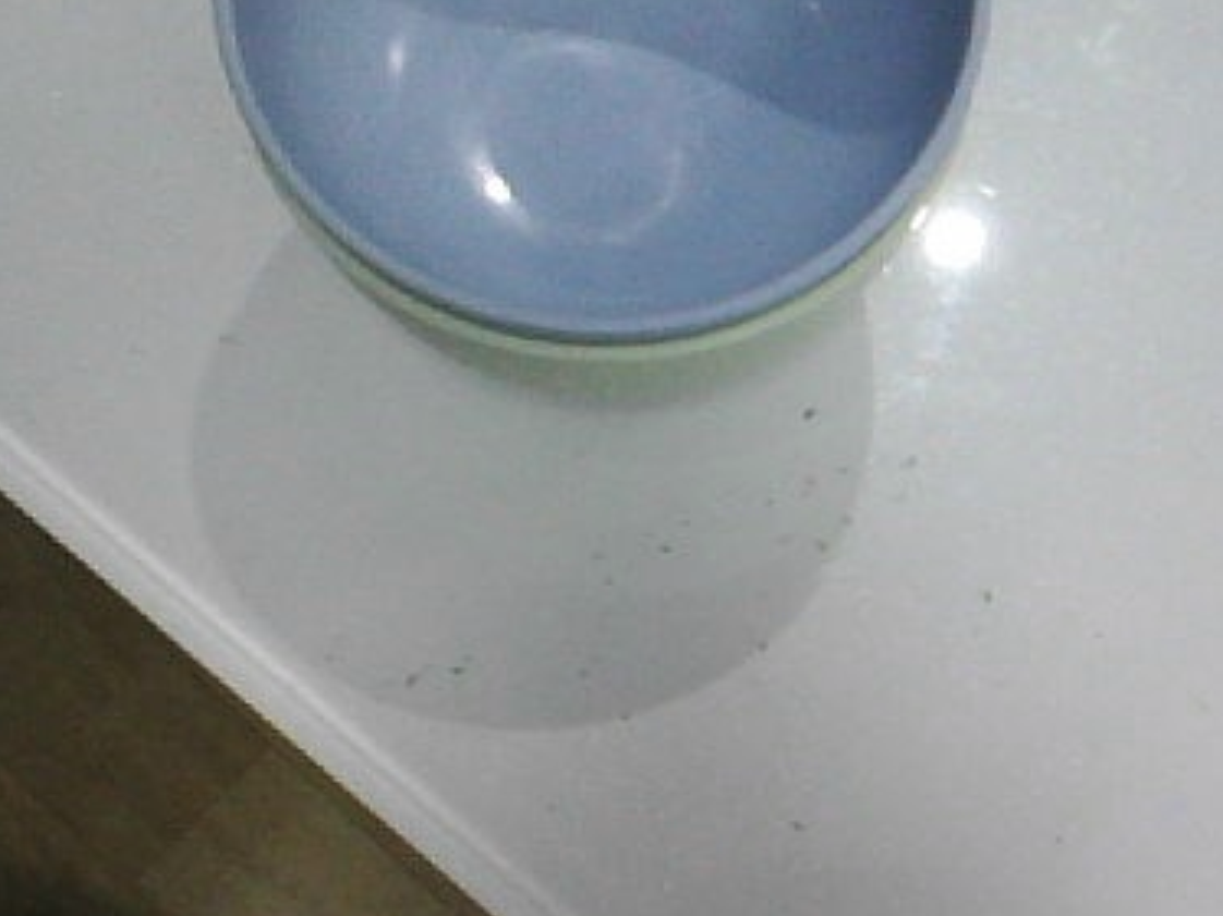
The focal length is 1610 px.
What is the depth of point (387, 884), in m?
1.089
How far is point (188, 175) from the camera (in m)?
0.351
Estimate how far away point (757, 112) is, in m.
0.334
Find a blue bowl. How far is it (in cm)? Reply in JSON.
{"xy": [573, 109], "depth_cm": 33.6}
